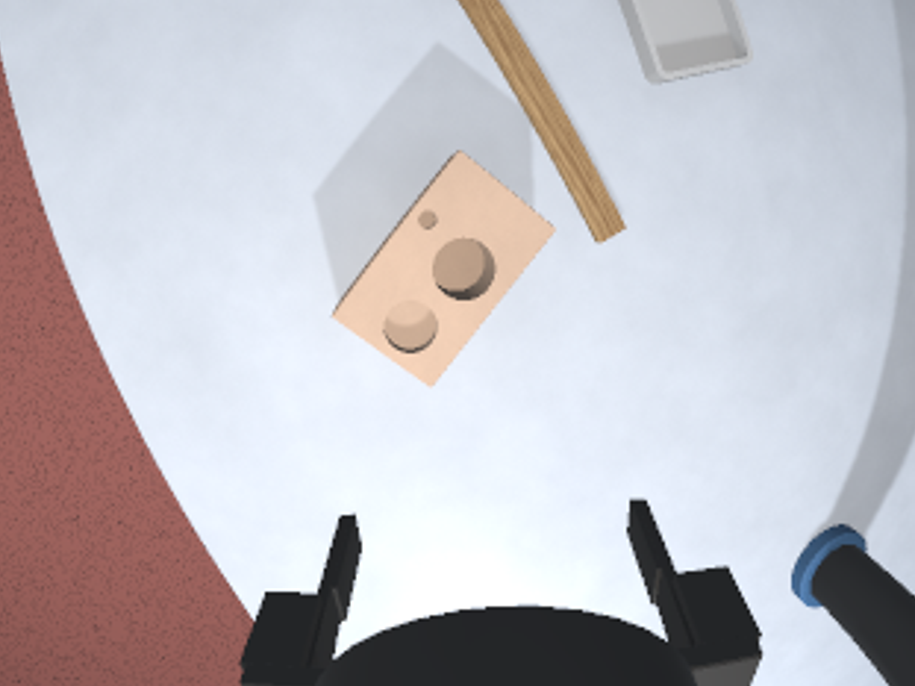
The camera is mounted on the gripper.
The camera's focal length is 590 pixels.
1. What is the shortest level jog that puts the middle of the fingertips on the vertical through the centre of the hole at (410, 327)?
2.0 cm.
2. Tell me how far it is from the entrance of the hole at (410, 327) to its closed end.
1.1 cm.
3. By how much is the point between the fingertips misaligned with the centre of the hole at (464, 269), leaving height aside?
5.0 cm.
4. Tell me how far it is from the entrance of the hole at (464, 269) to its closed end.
3.9 cm.
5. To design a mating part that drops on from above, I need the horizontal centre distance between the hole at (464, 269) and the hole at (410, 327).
4.4 cm.
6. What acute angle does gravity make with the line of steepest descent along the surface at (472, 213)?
90 deg.
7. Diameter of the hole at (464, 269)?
3.6 cm.
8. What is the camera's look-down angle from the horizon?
75 deg.
